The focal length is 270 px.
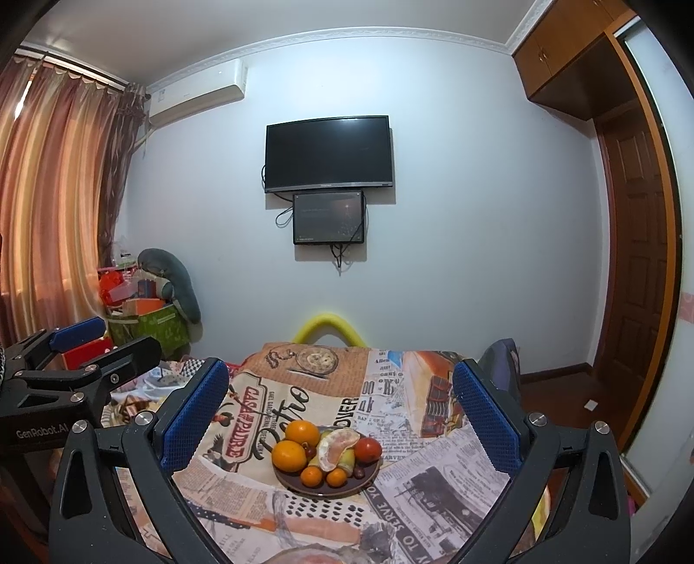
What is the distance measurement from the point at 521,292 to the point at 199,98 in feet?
8.332

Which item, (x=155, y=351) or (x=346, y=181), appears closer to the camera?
(x=155, y=351)

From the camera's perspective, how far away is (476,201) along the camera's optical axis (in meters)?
1.388

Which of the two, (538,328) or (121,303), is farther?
(538,328)

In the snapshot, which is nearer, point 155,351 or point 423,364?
point 155,351

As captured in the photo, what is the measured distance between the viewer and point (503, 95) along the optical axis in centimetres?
122.2

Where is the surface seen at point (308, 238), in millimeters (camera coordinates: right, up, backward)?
(-168, 271, -1459)

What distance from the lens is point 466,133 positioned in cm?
132.3

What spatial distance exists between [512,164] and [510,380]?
1324 mm

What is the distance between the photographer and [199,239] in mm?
1613

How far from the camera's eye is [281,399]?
2.114 ft

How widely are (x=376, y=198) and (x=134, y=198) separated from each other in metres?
1.906

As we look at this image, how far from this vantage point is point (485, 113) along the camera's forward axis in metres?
1.276

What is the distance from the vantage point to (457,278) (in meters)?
1.474

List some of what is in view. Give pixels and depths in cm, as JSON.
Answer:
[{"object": "dark plate", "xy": [299, 489], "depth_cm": 34.0}, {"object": "newspaper-print cloth", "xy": [434, 469], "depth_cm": 38.3}, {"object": "red tomato", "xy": [369, 449], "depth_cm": 40.9}, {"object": "dark chair", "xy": [503, 365], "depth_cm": 128.8}]

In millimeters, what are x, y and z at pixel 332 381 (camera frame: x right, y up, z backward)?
(-17, -266, -733)

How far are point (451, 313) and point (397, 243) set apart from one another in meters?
0.532

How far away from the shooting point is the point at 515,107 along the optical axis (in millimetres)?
1227
